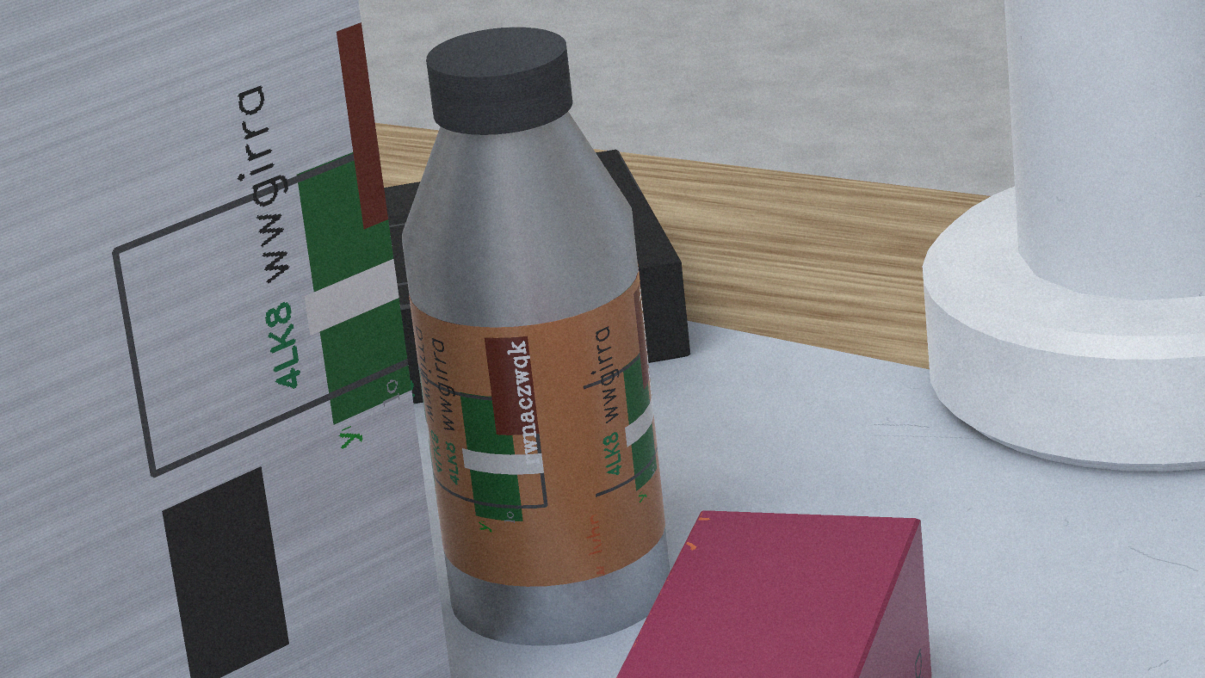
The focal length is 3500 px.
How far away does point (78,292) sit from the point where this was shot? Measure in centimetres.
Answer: I'd say 65 cm.
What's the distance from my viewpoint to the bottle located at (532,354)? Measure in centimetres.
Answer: It's about 74 cm away.
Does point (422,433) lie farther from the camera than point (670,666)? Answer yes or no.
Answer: Yes.
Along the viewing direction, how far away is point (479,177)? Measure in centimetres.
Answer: I'd say 74 cm.
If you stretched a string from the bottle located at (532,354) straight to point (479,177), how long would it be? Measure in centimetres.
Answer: Roughly 4 cm in a straight line.
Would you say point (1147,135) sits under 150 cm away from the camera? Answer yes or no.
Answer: Yes.
